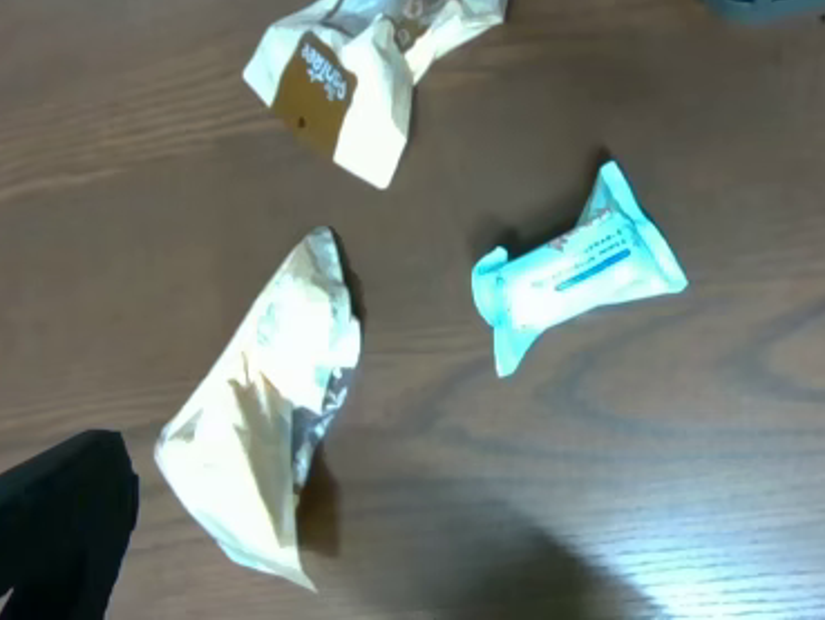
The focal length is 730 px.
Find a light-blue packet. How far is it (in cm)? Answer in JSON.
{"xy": [573, 269], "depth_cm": 41.4}
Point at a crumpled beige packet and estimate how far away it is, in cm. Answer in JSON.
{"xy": [387, 27], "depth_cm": 47.4}
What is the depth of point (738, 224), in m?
0.444
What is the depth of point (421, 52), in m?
0.499
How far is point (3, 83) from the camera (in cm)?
58.9
